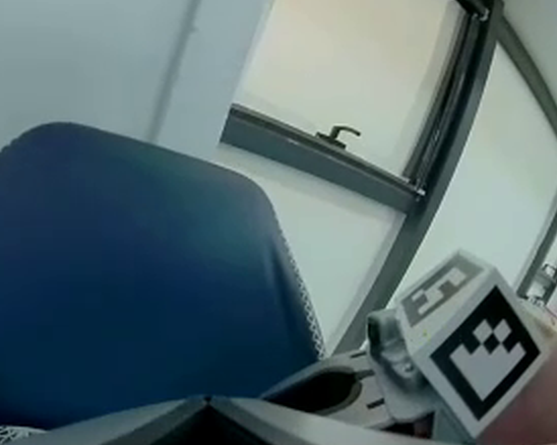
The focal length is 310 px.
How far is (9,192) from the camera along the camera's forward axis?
0.214 metres

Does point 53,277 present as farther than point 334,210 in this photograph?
No

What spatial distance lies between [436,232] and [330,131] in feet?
2.362

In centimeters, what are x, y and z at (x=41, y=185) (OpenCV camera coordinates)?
(-21.9, -3.9, 23.2)

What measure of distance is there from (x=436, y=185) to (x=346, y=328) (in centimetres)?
68.2

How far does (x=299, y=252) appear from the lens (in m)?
1.058

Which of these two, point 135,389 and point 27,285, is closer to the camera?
point 27,285

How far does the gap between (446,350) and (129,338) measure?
0.914 feet

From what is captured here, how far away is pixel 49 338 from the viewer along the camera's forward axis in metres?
0.237

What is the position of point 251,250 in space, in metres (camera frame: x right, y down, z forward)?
(-0.030, 0.031, 0.339)

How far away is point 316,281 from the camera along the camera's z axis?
1.146 metres

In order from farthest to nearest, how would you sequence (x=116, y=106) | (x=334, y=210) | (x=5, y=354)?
1. (x=334, y=210)
2. (x=116, y=106)
3. (x=5, y=354)

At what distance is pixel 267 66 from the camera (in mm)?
822

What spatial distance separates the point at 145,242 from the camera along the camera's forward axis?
0.282 metres

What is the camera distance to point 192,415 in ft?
0.289

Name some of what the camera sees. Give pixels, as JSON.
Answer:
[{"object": "window", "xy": [364, 68]}]

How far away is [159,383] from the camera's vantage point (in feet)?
0.974

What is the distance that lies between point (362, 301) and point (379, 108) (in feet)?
2.490
